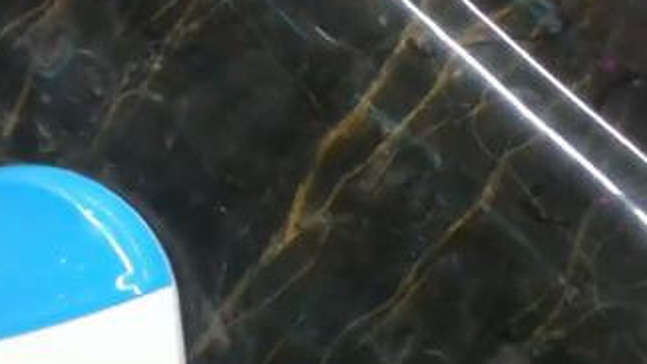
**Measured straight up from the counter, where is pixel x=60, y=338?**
0.027m

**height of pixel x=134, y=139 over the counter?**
0.000m

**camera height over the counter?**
0.279m

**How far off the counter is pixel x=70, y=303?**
0.025m

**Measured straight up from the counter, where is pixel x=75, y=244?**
0.021m

